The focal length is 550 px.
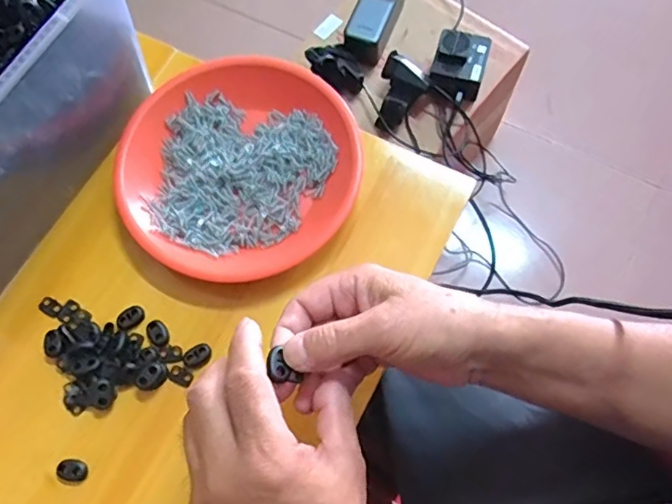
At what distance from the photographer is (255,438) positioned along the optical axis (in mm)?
262

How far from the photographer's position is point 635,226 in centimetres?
102.4

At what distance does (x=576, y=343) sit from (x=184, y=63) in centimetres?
40.7

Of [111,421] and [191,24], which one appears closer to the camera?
[111,421]

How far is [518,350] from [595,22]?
134.1 centimetres

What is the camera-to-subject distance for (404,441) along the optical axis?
447mm

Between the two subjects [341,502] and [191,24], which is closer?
[341,502]

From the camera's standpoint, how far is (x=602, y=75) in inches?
56.96

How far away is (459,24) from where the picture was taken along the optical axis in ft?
2.766

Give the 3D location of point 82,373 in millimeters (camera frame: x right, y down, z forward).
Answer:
(-189, 91, 409)

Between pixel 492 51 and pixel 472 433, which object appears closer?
pixel 472 433

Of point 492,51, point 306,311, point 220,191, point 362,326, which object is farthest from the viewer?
point 492,51

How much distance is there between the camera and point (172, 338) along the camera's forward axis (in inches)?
16.65

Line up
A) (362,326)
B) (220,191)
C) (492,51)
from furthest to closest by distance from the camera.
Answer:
(492,51) > (220,191) > (362,326)

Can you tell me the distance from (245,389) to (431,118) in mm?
603

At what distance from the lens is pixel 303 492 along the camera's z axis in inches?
10.26

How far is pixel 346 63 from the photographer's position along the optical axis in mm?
778

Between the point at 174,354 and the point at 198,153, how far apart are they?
0.548ft

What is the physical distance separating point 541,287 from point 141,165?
733 mm

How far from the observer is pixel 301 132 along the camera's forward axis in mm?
464

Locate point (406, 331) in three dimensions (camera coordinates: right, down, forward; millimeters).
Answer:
(38, 43, 297)

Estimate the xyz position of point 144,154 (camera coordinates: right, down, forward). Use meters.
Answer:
(-0.159, -0.080, 0.461)

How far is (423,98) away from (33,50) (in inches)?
21.58
